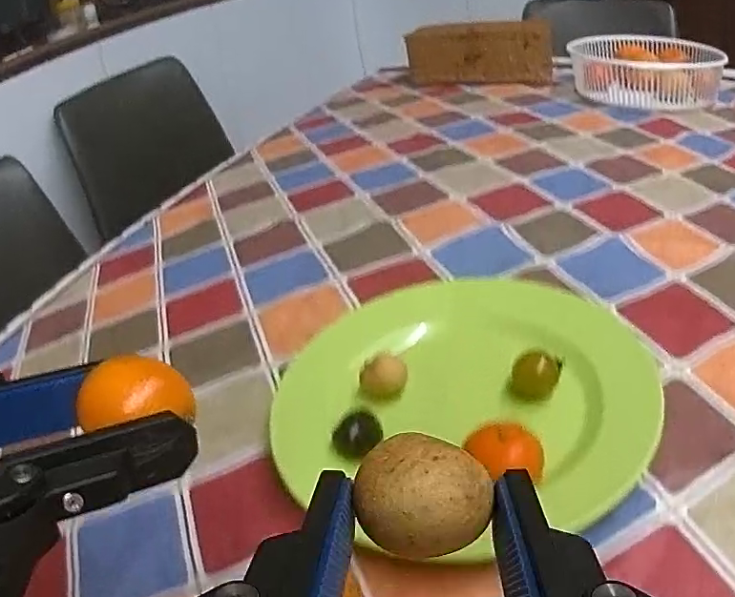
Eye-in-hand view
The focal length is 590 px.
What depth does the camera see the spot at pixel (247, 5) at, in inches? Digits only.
58.9

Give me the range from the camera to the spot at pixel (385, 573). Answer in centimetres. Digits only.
25.2

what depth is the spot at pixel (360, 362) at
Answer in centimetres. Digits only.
37.0

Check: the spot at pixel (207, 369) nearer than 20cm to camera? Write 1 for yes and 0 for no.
0

